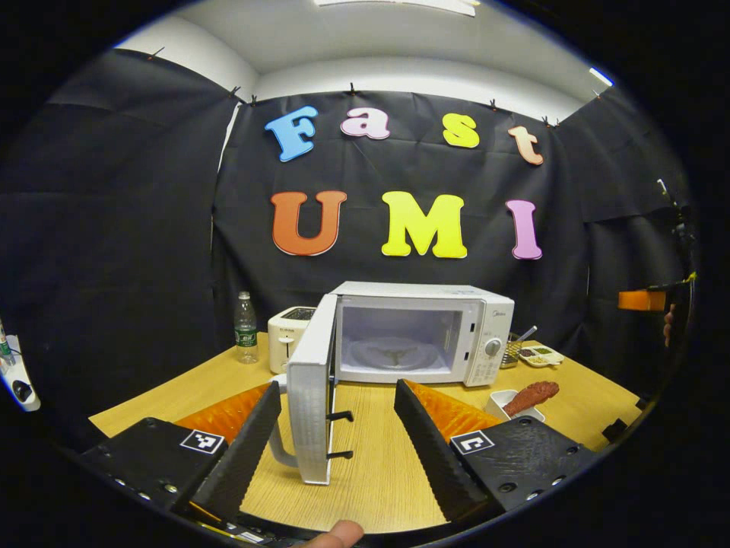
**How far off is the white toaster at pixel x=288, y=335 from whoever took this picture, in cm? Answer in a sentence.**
The white toaster at pixel x=288, y=335 appears at a camera distance of 48.9 centimeters.

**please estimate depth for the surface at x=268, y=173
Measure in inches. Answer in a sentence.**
Along the camera's viewing axis, the surface at x=268, y=173 is 35.0 inches out.

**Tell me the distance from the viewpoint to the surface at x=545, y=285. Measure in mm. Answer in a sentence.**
Along the camera's viewing axis, the surface at x=545, y=285 is 840 millimeters out.

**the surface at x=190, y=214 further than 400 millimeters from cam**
Yes.

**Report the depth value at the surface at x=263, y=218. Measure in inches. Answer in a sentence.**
The surface at x=263, y=218 appears at a camera distance of 34.6 inches.

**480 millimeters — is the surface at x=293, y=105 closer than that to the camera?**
No.

